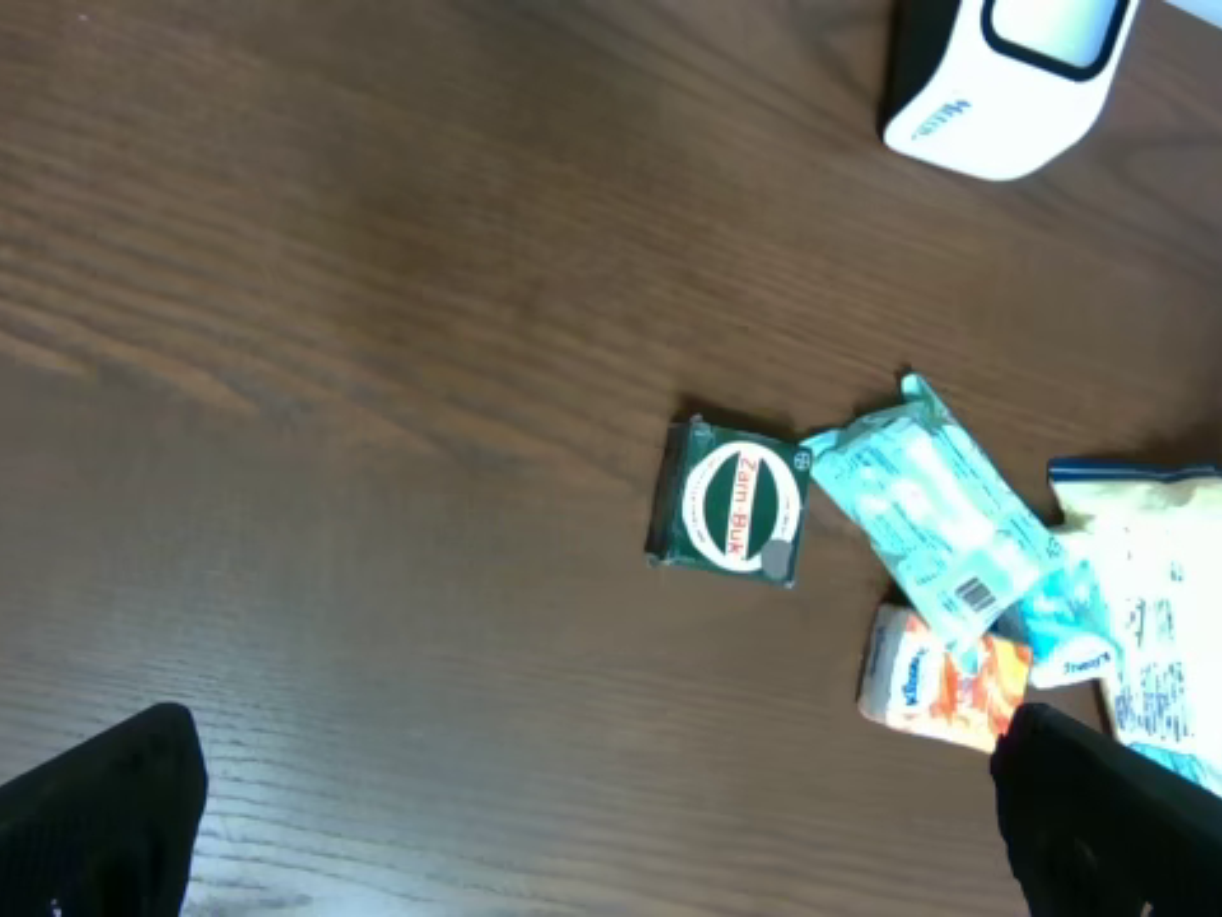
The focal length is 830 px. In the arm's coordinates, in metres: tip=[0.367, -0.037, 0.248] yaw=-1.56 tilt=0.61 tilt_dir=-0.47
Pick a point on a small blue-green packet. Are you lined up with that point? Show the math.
Small blue-green packet: at (968, 548)
Spot straight below the gripper: (395, 589)
Gap right in the picture ~ 0.249 m
Gap up in the picture ~ 0.017 m
Picture right, in the arm's axes = (cos(yaw), sin(yaw)) = (cos(-1.56), sin(-1.56)) = (0.011, -1.000)
Picture up, in the arm's axes = (-sin(yaw), cos(yaw)) = (1.000, 0.011)
Move = gap right * picture right + gap up * picture up = 0.249 * (0.011, -1.000) + 0.017 * (1.000, 0.011) = (0.020, -0.249) m
New position = tip + move = (0.367, -0.037) + (0.020, -0.249) = (0.387, -0.286) m
Length of the move = sqrt(0.020**2 + (-0.249)**2) = 0.250 m
Lined up (within 0.02 m)? 0.250 >= 0.02, so no
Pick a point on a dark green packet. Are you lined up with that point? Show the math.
Dark green packet: at (729, 505)
Spot straight below the gripper: (395, 589)
Gap right in the picture ~ 0.137 m
Gap up in the picture ~ 0.036 m
Picture right, in the arm's axes = (cos(yaw), sin(yaw)) = (cos(-1.56), sin(-1.56)) = (0.011, -1.000)
Picture up, in the arm's axes = (-sin(yaw), cos(yaw)) = (1.000, 0.011)
Move = gap right * picture right + gap up * picture up = 0.137 * (0.011, -1.000) + 0.036 * (1.000, 0.011) = (0.038, -0.137) m
New position = tip + move = (0.367, -0.037) + (0.038, -0.137) = (0.405, -0.174) m
Length of the move = sqrt(0.038**2 + (-0.137)**2) = 0.142 m
Lined up (within 0.02 m)? 0.142 >= 0.02, so no
